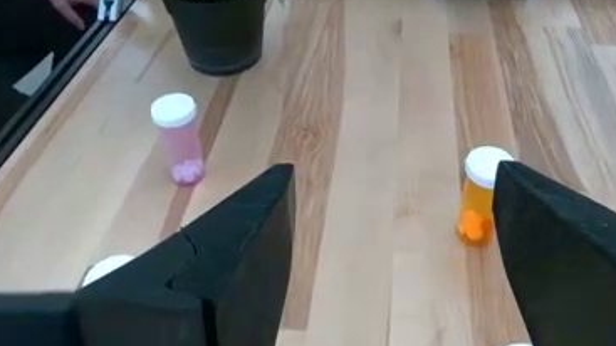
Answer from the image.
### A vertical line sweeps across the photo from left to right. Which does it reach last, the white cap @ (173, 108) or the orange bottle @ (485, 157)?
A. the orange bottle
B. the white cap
A

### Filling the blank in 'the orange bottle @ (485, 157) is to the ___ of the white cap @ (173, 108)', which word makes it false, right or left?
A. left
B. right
A

